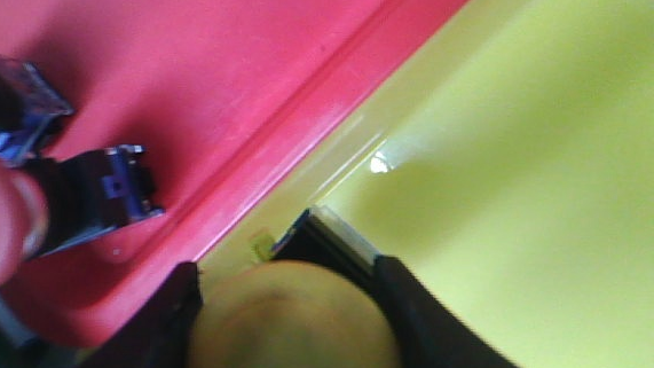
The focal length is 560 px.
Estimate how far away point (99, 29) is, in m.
0.233
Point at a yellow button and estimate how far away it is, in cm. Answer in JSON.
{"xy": [293, 352], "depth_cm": 8.9}
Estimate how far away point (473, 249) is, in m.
0.195
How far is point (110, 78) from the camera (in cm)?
23.2
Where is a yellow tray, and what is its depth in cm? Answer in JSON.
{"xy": [517, 175], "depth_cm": 19.1}
